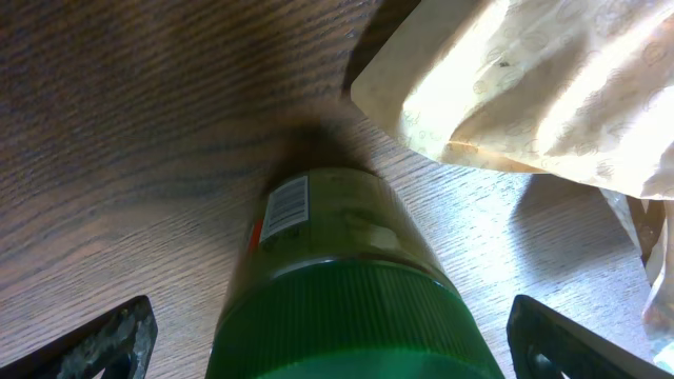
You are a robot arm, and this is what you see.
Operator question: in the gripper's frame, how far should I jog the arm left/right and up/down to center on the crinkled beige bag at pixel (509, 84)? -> To center the crinkled beige bag at pixel (509, 84) on the tool axis, the gripper moves 50 mm right and 58 mm up.
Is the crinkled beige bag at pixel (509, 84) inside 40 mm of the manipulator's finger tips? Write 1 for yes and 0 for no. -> 0
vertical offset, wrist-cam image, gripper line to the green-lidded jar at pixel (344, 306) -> In the gripper's frame, the green-lidded jar at pixel (344, 306) sits relative to its pointing line, up or down, at 25 mm up.
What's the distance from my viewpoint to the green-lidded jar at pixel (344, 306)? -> Measured from the camera, the green-lidded jar at pixel (344, 306) is 63 mm away.
